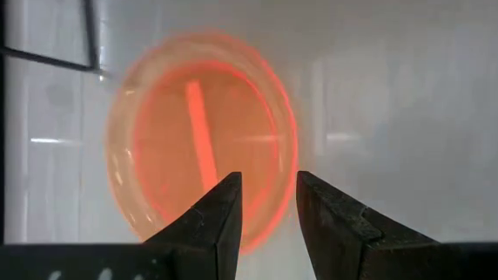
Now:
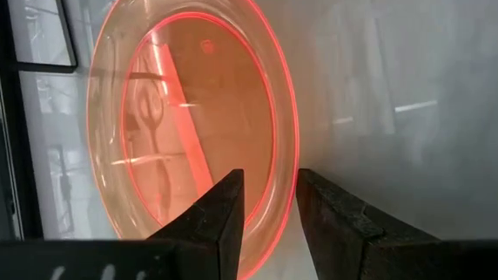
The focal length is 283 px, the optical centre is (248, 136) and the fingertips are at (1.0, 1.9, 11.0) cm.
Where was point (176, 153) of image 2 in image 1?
[187, 155]
